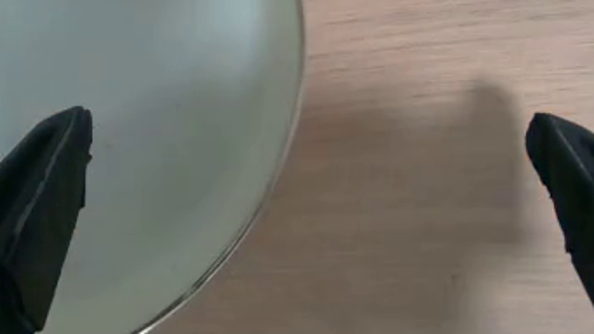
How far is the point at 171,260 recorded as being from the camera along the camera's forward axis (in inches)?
6.07

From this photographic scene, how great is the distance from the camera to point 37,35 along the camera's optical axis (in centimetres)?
17.4

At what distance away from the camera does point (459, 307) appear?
14.6 cm

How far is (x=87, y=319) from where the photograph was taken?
0.483ft

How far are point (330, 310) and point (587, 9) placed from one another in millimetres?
111

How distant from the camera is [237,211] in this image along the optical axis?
0.154m

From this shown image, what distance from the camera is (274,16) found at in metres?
0.160

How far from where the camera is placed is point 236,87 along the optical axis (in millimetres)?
165

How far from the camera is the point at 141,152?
0.165 meters

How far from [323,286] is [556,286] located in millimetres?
58

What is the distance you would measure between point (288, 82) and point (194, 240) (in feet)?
0.166

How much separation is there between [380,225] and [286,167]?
0.098 ft

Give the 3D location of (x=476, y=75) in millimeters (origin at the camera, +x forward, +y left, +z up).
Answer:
(160, -50, 26)

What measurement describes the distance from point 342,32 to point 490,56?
0.140 ft

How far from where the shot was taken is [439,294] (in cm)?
14.8

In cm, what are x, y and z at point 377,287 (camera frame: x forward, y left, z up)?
(14.9, -2.0, -3.1)

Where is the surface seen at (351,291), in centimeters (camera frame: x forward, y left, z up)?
(15.0, -1.4, -3.2)

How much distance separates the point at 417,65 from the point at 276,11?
4.3 cm
